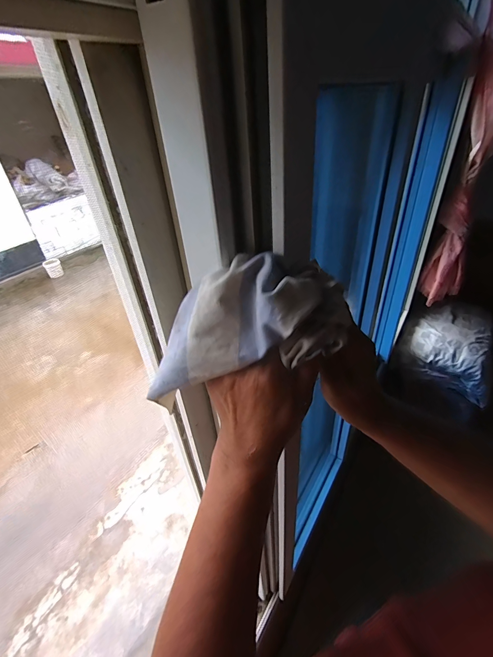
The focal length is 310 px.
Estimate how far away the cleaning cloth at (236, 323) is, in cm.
25.0
